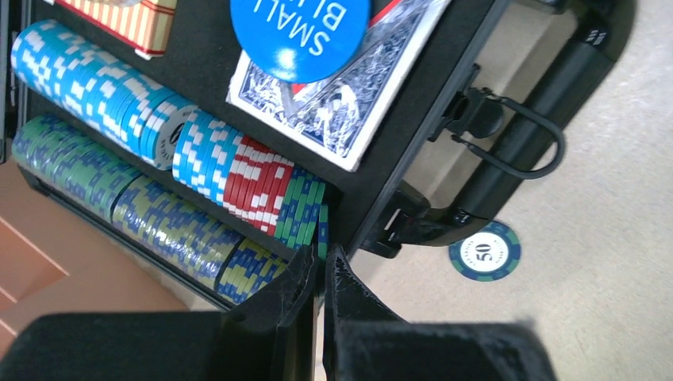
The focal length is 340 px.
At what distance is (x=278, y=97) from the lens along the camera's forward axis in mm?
142

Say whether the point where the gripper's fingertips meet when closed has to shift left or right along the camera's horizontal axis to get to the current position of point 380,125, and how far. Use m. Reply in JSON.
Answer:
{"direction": "right", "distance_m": 0.024}

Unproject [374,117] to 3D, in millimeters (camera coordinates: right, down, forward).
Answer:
(13, -30, 135)

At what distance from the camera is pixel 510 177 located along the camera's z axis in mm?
162

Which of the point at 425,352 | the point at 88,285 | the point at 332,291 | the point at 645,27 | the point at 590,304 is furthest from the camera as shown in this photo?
the point at 88,285

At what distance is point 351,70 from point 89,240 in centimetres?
27.0

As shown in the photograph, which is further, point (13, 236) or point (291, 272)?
point (13, 236)

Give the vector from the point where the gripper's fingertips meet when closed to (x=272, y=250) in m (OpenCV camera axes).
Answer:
(-0.029, 0.005, 0.031)

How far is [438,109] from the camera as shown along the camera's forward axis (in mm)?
132

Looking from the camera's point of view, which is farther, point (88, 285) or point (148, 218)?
point (88, 285)

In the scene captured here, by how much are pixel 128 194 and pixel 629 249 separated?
268mm

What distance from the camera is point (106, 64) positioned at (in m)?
0.161

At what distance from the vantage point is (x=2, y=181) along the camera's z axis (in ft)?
0.889

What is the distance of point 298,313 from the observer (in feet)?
0.243

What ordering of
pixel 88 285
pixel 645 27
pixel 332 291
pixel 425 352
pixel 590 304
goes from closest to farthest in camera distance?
pixel 425 352
pixel 332 291
pixel 645 27
pixel 590 304
pixel 88 285

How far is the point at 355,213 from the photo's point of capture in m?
0.159

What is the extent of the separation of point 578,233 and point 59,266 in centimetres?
34.6

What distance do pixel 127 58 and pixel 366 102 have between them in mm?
121

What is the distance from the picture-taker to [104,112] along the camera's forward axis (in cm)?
15.7

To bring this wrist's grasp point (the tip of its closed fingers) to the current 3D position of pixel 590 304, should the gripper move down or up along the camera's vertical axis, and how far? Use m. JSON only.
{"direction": "down", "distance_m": 0.039}

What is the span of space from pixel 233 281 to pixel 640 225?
21.2cm

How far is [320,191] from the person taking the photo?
0.155 m

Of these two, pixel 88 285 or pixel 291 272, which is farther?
pixel 88 285

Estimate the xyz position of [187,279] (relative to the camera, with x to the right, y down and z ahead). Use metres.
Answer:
(-0.093, 0.051, 0.205)

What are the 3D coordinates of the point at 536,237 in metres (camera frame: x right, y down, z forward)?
(0.110, 0.025, 0.191)

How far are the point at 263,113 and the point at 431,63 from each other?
0.072 m

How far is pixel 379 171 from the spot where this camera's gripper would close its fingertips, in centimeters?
4.2
